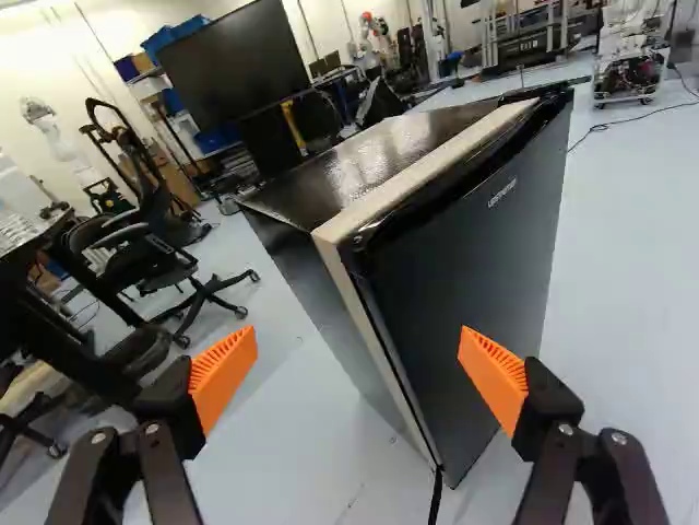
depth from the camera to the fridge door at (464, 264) 0.344 m
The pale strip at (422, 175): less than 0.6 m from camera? Yes
